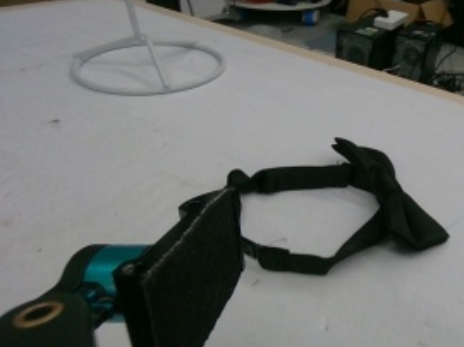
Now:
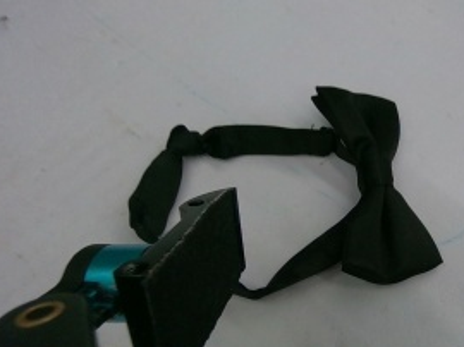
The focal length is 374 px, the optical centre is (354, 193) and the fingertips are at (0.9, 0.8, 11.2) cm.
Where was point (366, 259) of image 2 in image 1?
[400, 231]
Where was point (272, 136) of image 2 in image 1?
[305, 174]
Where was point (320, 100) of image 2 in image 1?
[339, 146]
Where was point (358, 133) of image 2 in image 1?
[370, 162]
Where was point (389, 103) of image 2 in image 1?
[381, 153]
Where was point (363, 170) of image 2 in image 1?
[379, 186]
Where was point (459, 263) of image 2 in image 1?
[459, 239]
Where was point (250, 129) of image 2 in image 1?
[289, 170]
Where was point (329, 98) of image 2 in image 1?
[345, 143]
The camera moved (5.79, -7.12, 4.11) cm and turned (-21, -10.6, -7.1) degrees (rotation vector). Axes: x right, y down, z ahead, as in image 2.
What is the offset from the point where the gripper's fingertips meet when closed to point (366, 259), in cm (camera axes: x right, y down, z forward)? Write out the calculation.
In image 1: (400, 231)
Lens distortion: small
Without the rotation = (400, 231) rotated by (21, 10.6, 7.1) degrees = (479, 101)
Disparity in y = 101 - 259 = -158 px
Pixels from centre = 101 - 193 = -92 px
Depth = (focal length · move down - pixels from centre · move ahead) / disparity = (374 · (-7.12) - (-92) · 4.11) / (-158) = (-2662.88 - (-378.12)) / (-158) = -2284.76 / (-158) = 14.5 cm
Right of the camera = (x - centre x) · depth / focal length = (366 - 354) · 14.5 / 374 = 0.5 cm
Down from the camera = (y - centre y) · depth / focal length = (259 - 193) · 14.5 / 374 = 2.6 cm
From the fingertips = (right, down, depth) - fingertips = (0.5, 2.6, 14.5) - (0.9, 0.8, 11.2) = (-0.4, 1.8, 3.3) cm
Would closing now pinch that exact spot? no
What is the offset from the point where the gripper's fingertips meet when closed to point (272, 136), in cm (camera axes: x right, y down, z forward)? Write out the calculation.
In image 1: (305, 174)
Lens distortion: small
Without the rotation = (305, 174) rotated by (21, 10.6, 7.1) degrees = (386, 26)
Disparity in x = 386 - 272 = 114 px
Pixels from centre = 386 - 354 = 32 px
Depth = (focal length · move right - pixels from centre · move ahead) / disparity = (374 · 5.79 - 32 · 4.11) / 114 = (2165.46 - 131.52) / 114 = 2033.94 / 114 = 17.8 cm
Right of the camera = (x - centre x) · depth / focal length = (272 - 354) · 17.8 / 374 = -3.9 cm
Down from the camera = (y - centre y) · depth / focal length = (136 - 193) · 17.8 / 374 = -2.7 cm
From the fingertips = (right, down, depth) - fingertips = (-3.9, -2.7, 17.8) - (0.9, 0.8, 11.2) = (-4.8, -3.5, 6.6) cm
Would closing now pinch that exact spot? no
